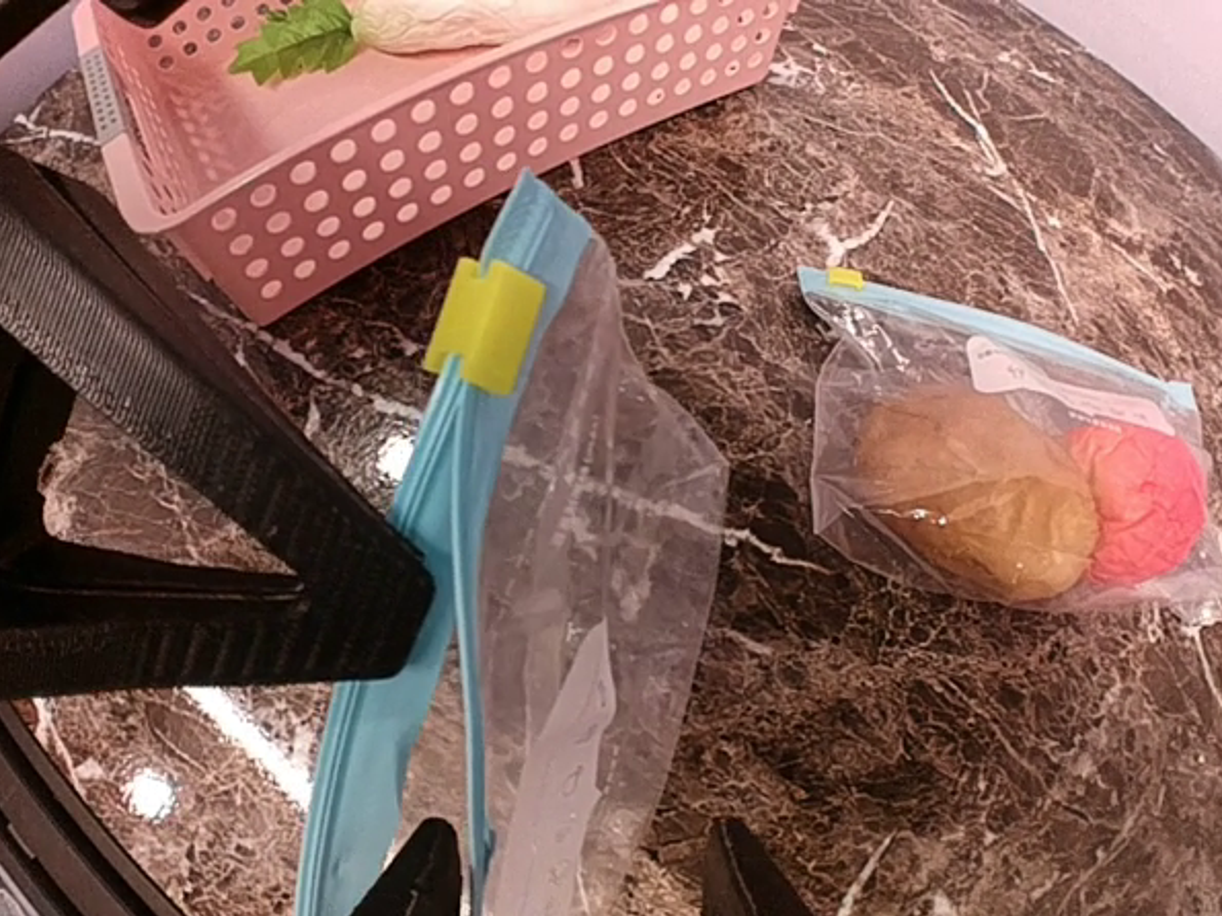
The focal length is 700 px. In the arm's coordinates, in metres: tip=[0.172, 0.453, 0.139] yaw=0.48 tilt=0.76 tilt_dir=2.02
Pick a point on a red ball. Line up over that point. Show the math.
Red ball: pixel (1144, 473)
Spot straight below the gripper: (574, 778)
Offset right in the picture ≈ 0.189 m
Offset up in the picture ≈ 0.083 m
Picture right, in the arm's axes = (cos(yaw), sin(yaw)) = (cos(0.48), sin(0.48)) = (0.887, 0.462)
Picture up, in the arm's axes = (-sin(yaw), cos(yaw)) = (-0.462, 0.887)
Move = offset right · picture right + offset up · picture up = 0.189 · (0.887, 0.462) + 0.083 · (-0.462, 0.887) = (0.129, 0.161) m
New position = tip + move = (0.172, 0.453) + (0.129, 0.161) = (0.301, 0.614) m
Length of the move = √(0.129² + 0.161²) = 0.206 m
Lined up before the move (within 0.02 m)? 0.206 ≥ 0.02, so no
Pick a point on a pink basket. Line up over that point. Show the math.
Pink basket: pixel (282, 185)
Spot straight below the gripper: (574, 778)
Offset right in the picture ≈ -0.095 m
Offset up in the picture ≈ 0.176 m
Picture right, in the arm's axes = (cos(yaw), sin(yaw)) = (cos(0.48), sin(0.48)) = (0.887, 0.462)
Picture up, in the arm's axes = (-sin(yaw), cos(yaw)) = (-0.462, 0.887)
Move = offset right · picture right + offset up · picture up = -0.095 · (0.887, 0.462) + 0.176 · (-0.462, 0.887) = (-0.166, 0.112) m
New position = tip + move = (0.172, 0.453) + (-0.166, 0.112) = (0.006, 0.565) m
Length of the move = √((-0.166)² + 0.112²) = 0.200 m
Lined up before the move (within 0.02 m)? 0.200 ≥ 0.02, so no
